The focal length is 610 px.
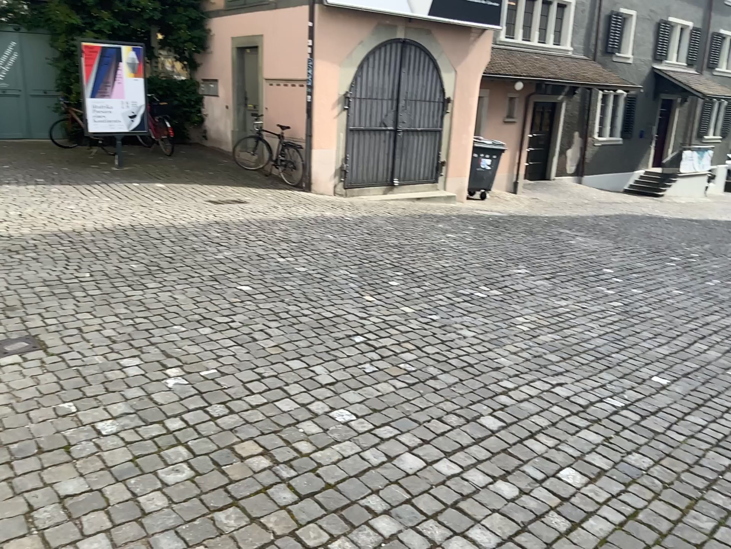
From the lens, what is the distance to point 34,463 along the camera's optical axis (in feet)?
7.35

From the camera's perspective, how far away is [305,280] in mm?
4988

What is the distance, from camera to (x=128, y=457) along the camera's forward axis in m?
2.33

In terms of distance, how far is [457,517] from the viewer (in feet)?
7.20

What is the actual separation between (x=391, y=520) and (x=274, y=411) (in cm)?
85

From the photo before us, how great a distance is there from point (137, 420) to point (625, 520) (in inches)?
78.4

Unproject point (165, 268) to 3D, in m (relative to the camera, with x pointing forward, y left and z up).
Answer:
(4.91, 1.56, 0.05)

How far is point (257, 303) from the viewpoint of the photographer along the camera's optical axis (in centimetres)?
427

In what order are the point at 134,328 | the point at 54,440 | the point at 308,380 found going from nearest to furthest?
the point at 54,440 < the point at 308,380 < the point at 134,328

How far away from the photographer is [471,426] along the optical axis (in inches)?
112

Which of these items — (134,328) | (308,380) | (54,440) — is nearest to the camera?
(54,440)

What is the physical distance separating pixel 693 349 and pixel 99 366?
3938 mm

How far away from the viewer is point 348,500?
2227mm

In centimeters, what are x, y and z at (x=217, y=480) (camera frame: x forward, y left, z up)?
(225, 53, -76)

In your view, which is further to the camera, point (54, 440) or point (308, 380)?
point (308, 380)

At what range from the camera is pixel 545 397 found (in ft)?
10.6

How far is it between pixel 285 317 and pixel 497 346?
1.40 m

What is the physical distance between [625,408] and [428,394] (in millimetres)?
1052

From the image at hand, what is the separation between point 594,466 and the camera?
2613mm

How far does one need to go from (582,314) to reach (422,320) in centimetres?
149

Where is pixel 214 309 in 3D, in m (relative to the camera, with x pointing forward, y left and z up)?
(4.07, 0.97, -0.23)

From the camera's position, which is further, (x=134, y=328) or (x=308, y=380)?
(x=134, y=328)
